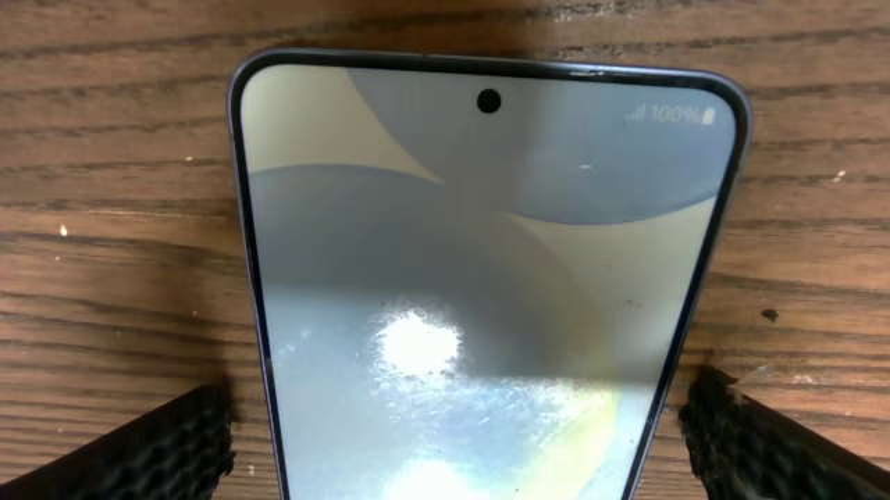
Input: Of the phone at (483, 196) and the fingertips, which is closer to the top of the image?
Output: the phone at (483, 196)
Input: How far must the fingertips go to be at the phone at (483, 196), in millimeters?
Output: 49
